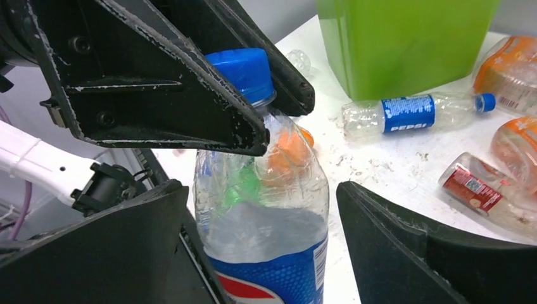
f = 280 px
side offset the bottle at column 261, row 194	right 0.1 cm
